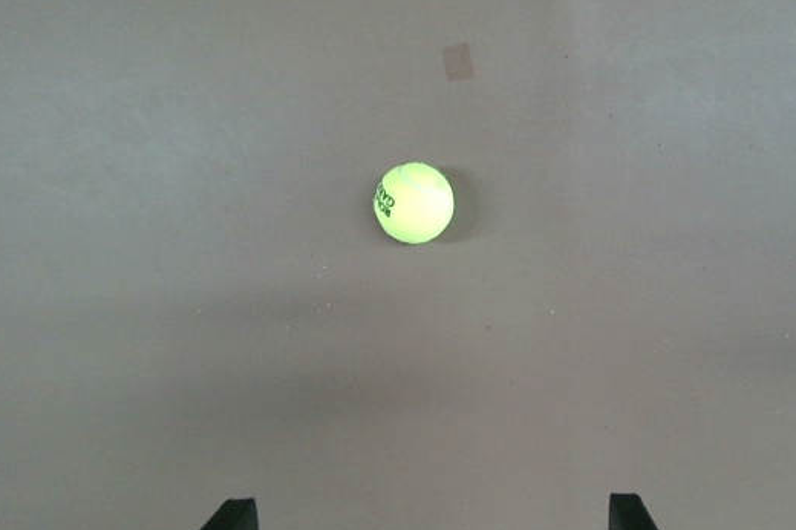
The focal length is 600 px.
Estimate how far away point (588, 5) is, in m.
0.507
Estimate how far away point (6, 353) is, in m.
0.584
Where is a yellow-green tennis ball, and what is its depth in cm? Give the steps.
Pixel: (414, 195)
Edge pixels: (413, 163), (413, 242)
Span in pixels = 242 - 163 = 79 px
Actual span ≈ 6.6 cm
Depth = focal length × actual span / span in pixels = 600 × 6.6 / 79 = 50.1 cm
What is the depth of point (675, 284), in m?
0.549
